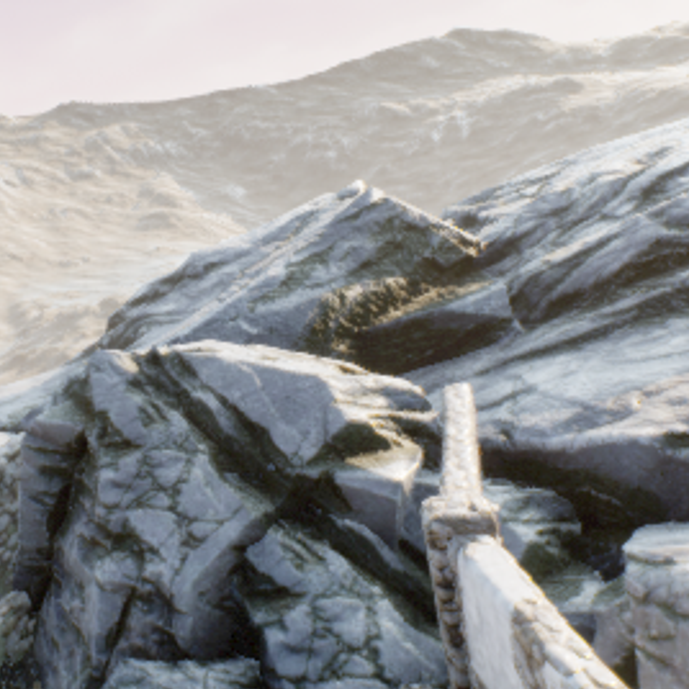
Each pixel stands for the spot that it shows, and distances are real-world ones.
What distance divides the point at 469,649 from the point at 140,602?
4502 millimetres

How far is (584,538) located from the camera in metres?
13.4

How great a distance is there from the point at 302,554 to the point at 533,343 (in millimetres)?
7394

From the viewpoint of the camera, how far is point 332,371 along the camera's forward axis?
565 inches

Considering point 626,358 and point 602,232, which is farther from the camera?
point 602,232

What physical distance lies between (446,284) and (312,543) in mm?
9706

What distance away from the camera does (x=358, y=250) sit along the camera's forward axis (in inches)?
744

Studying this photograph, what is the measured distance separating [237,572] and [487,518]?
3924 millimetres

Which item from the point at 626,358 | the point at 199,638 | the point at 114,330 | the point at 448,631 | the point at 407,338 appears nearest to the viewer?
the point at 448,631

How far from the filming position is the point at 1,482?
49.5 feet

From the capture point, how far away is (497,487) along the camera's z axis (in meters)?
13.1

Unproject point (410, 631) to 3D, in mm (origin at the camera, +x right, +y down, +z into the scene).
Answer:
(702, 3456, 11137)

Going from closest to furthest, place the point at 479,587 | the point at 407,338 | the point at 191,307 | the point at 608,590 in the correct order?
the point at 479,587
the point at 608,590
the point at 407,338
the point at 191,307

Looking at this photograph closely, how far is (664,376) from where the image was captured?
14137 millimetres

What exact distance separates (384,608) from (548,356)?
703 cm

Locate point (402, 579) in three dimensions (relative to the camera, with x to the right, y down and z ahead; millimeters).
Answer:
(662, 3039, 11848)

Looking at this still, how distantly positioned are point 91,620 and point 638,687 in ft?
22.8

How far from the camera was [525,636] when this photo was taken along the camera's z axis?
25.0 feet

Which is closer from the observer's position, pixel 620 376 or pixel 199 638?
pixel 199 638

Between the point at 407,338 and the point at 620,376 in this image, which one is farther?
the point at 407,338

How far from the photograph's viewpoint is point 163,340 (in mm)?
17087

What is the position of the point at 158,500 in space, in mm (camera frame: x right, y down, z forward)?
(-2727, 2175, 11980)

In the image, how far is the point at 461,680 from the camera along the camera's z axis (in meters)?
9.60
